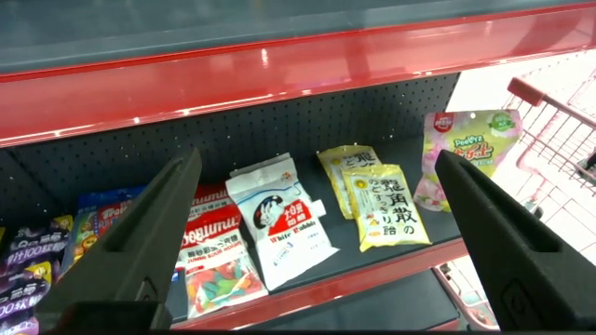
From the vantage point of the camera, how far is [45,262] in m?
0.508

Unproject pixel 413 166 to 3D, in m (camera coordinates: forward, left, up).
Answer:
(0.701, -0.261, 0.017)

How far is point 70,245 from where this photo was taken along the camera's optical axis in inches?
20.29

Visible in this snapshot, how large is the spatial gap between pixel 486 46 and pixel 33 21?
0.356 m

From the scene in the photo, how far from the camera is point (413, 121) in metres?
0.741

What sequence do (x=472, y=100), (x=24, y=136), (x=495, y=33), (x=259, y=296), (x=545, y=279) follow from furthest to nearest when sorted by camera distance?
(x=472, y=100) > (x=259, y=296) > (x=495, y=33) > (x=24, y=136) > (x=545, y=279)

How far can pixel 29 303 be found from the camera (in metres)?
0.466

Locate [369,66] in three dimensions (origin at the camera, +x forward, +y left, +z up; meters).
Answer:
(0.227, -0.052, 0.080)

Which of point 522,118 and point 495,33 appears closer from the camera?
point 495,33

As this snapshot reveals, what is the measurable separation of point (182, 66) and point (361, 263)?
446mm

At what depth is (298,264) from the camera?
1.698 feet

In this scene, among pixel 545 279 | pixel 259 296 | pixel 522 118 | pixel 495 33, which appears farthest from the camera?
pixel 522 118

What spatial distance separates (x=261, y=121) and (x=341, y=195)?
220 mm

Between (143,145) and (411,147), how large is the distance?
59.0 cm

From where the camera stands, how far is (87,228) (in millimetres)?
534

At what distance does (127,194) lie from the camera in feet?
1.928

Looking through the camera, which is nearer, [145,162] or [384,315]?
[145,162]

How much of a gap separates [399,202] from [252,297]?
32.3 cm

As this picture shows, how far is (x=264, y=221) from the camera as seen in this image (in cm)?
53.9

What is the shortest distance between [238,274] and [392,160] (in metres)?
0.425

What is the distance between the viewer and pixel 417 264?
0.561 m

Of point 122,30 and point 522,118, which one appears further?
point 522,118

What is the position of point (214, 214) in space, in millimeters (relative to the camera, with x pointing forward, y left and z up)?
(554, 153, -74)
